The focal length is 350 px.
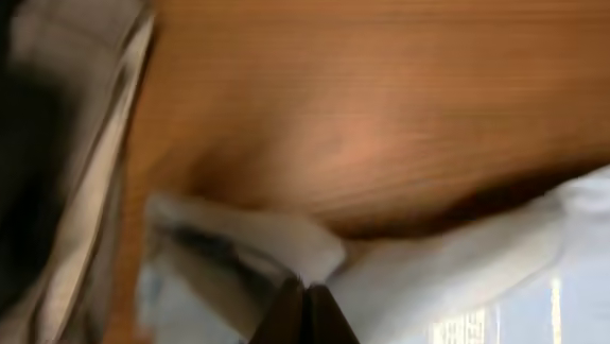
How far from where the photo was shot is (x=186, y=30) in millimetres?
242

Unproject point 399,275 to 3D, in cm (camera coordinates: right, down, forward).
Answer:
(6.4, 7.0, 23.1)

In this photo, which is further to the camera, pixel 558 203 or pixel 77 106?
pixel 558 203

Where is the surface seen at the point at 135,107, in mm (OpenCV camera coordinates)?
(-118, -45, 241)

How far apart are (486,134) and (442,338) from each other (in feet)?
0.517

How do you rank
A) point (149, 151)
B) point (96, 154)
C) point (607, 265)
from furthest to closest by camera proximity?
1. point (607, 265)
2. point (149, 151)
3. point (96, 154)

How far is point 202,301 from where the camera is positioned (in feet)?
0.778

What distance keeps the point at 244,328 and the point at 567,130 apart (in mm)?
281

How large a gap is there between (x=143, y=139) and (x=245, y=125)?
0.071 m

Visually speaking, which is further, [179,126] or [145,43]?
[179,126]

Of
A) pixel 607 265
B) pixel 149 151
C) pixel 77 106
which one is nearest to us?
pixel 77 106

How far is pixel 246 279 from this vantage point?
238mm

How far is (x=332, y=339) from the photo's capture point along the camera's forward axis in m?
0.063

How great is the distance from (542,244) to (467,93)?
0.120 metres

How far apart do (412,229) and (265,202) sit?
0.361 ft

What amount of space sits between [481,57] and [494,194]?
10.3 cm

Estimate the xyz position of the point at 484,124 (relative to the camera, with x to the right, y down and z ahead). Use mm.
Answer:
(135, -35, 257)

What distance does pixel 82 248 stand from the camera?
21.7 centimetres

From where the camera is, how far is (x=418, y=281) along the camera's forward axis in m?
0.229

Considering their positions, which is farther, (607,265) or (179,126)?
(607,265)

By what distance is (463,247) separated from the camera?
23.3cm

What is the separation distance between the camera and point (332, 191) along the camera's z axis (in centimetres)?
25.1

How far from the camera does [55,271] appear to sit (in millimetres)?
211
